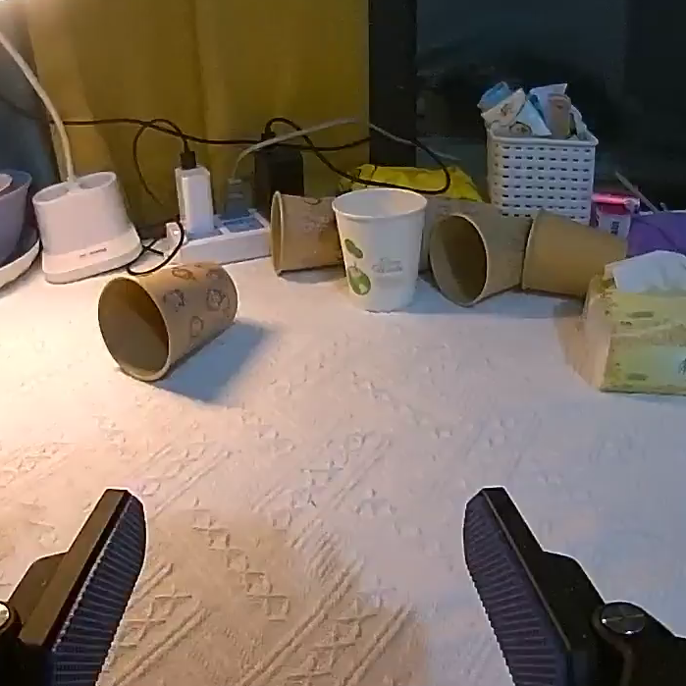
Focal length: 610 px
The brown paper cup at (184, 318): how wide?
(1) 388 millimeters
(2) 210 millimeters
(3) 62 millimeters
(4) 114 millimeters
3
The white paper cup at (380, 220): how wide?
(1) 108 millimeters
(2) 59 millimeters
2
